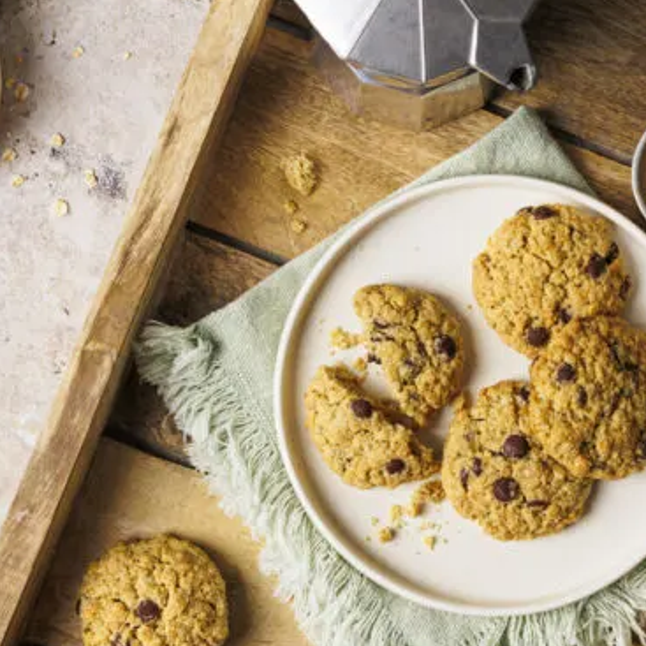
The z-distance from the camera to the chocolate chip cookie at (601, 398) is 700 mm.
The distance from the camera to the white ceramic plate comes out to 733 mm.
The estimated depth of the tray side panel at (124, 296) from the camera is 711 mm.
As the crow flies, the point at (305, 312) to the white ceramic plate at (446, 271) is 65 mm.
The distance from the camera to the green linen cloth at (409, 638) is 730 mm.
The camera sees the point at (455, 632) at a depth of 730 mm.
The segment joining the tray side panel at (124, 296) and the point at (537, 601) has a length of 225 mm.
